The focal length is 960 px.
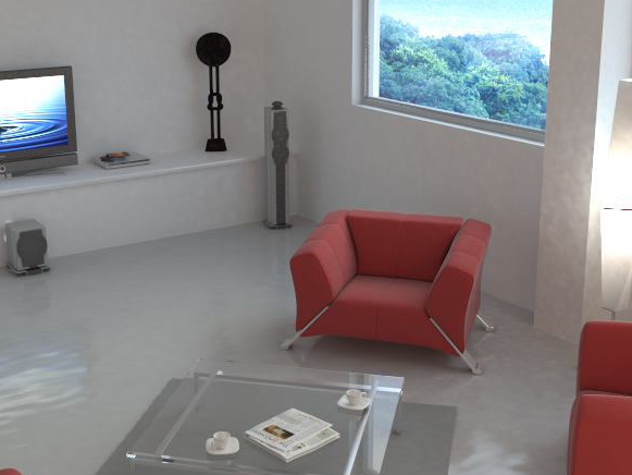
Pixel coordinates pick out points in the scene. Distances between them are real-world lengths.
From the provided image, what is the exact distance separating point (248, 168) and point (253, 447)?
15.7 ft

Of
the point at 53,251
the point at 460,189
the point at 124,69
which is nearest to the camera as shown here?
the point at 460,189

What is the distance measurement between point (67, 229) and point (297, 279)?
2.87 metres

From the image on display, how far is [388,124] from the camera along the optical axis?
802 cm

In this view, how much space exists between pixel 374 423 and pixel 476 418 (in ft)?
3.02

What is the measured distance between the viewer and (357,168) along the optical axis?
8494mm

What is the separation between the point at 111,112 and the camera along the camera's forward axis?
8.76 metres

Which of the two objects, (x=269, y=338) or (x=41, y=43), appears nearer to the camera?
(x=269, y=338)

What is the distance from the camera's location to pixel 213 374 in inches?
208

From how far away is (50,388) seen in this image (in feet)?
18.9

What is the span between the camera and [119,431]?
5249 mm

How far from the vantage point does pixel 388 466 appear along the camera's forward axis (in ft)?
16.2

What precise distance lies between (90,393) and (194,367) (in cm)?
76

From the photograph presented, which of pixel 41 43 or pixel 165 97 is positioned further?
pixel 165 97

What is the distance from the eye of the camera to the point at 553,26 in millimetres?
6141

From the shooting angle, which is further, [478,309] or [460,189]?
[460,189]

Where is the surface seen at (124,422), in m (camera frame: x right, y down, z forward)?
(-1.07, 1.03, 5.36)

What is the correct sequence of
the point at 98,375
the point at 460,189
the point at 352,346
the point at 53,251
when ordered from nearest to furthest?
1. the point at 98,375
2. the point at 352,346
3. the point at 460,189
4. the point at 53,251

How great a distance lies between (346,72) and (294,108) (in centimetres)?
95

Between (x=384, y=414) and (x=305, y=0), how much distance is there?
16.2ft

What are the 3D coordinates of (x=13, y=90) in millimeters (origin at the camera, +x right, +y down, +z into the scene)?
(-2552, -1234, 7955)

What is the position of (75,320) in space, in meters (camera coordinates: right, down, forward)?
(-1.71, 0.59, 6.78)

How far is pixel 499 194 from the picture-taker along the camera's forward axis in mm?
7081
